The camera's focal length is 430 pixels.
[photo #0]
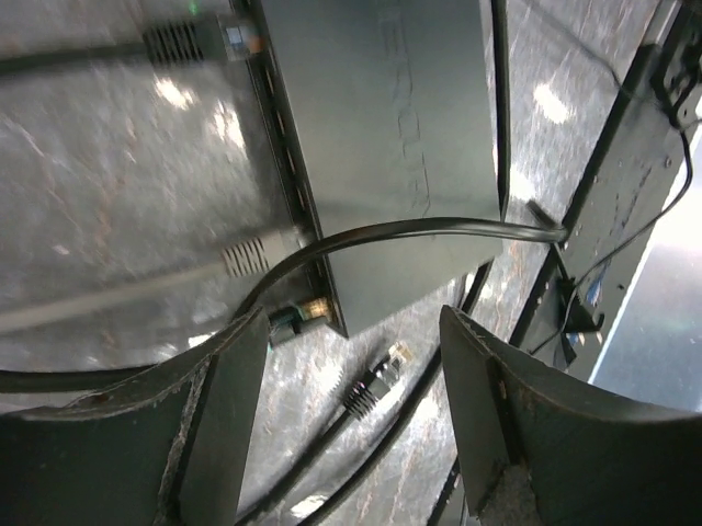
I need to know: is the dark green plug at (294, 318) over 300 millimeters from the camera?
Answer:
nope
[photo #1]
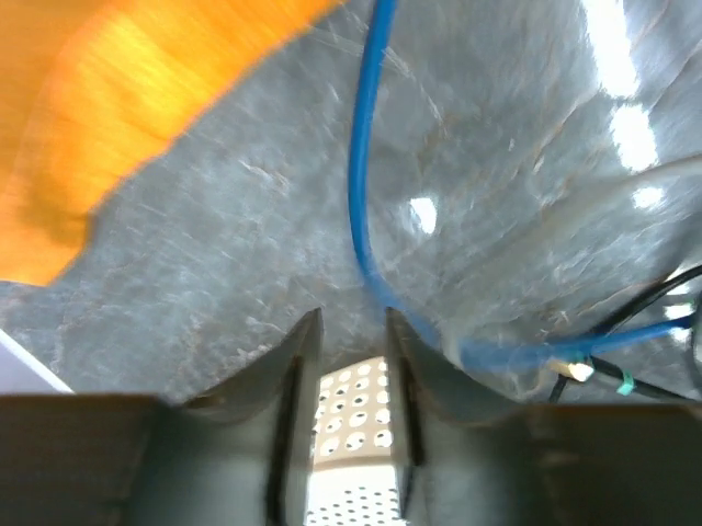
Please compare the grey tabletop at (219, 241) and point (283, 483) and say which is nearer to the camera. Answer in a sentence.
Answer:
When the grey tabletop at (219, 241) and point (283, 483) are compared by distance to the camera, the closer is point (283, 483).
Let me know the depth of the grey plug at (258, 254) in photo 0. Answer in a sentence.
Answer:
In camera coordinates, the grey plug at (258, 254) in photo 0 has a depth of 175 millimeters.
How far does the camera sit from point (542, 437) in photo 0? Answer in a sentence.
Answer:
Seen from the camera, point (542, 437) in photo 0 lies at a depth of 69 millimeters.
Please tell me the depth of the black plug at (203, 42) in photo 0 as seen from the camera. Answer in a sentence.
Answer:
The picture puts the black plug at (203, 42) in photo 0 at a depth of 140 millimeters.
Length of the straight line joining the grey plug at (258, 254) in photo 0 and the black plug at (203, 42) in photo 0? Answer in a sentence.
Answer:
The estimated distance from the black plug at (203, 42) in photo 0 to the grey plug at (258, 254) in photo 0 is 78 millimeters.
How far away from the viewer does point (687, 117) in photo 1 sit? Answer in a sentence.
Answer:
The range from the camera to point (687, 117) in photo 1 is 158 millimeters.
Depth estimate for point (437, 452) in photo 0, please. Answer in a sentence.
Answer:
From the lens, point (437, 452) in photo 0 is about 273 millimeters away.
